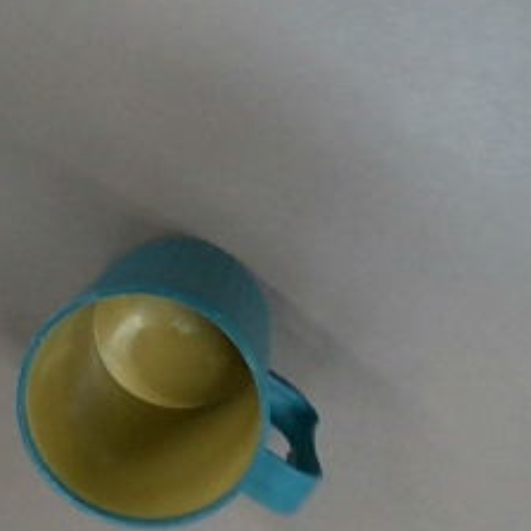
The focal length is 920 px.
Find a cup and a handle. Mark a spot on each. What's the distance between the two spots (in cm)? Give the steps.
Cup: pixel (150, 397), depth ≈ 39.2 cm
Handle: pixel (278, 484), depth ≈ 33.3 cm
Difference across the image ≈ 5.6 cm
Depth difference = 39.2 - 33.3 = 5.9 cm
Total distance = √(difference across the image² + depth difference²) = √(5.6² + 5.9²) = 8.1 cm
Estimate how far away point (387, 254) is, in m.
0.37
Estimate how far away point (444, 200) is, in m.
0.36
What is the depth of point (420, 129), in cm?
35.6
